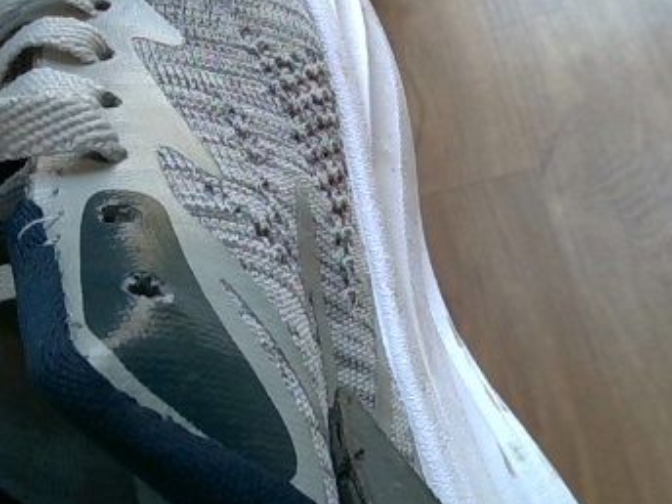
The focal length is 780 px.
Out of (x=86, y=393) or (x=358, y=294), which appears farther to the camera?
(x=358, y=294)

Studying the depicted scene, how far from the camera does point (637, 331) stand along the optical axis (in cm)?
54.7

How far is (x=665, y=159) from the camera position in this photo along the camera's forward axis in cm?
59.2

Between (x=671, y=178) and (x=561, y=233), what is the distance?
8.6 centimetres

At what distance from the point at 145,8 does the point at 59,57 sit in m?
0.022

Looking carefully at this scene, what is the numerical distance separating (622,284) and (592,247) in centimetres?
3.4

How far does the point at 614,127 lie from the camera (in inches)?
24.12

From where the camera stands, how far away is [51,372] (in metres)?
0.069

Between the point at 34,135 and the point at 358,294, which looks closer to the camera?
the point at 34,135

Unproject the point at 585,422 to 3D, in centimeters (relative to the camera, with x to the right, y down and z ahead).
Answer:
(16.1, 11.2, 53.0)

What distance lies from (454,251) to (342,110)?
471 millimetres

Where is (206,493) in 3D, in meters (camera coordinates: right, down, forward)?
(-0.011, 0.021, 0.067)

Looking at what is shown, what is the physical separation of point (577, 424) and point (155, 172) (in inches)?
19.21

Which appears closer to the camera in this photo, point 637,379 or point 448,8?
point 637,379

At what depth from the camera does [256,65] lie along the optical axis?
0.129 metres

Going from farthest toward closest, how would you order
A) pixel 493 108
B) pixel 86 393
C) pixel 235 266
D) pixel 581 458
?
pixel 493 108 → pixel 581 458 → pixel 235 266 → pixel 86 393

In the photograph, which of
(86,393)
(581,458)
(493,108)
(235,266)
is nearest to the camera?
(86,393)

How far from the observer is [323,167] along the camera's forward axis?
12.8cm

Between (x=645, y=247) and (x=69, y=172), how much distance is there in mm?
539

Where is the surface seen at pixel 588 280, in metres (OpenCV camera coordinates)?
(0.176, 0.020, 0.569)

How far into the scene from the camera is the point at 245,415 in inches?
2.91

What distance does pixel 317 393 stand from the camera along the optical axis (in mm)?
86

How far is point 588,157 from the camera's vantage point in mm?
608
